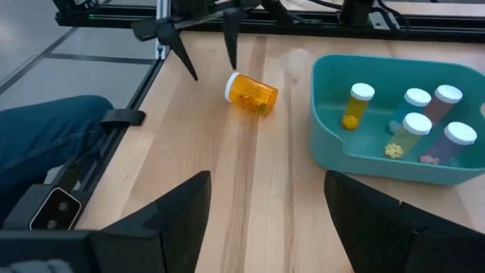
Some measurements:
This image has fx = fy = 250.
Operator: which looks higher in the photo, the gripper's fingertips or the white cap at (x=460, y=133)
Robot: the white cap at (x=460, y=133)
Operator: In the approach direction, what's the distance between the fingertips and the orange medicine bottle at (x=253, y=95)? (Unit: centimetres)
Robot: 25.1 centimetres
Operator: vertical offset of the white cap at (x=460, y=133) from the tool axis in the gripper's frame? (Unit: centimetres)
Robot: down: 2.8 centimetres
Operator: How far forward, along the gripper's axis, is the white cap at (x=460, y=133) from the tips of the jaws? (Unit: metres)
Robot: 0.140 metres
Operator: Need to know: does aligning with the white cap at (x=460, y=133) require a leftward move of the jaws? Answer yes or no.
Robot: no
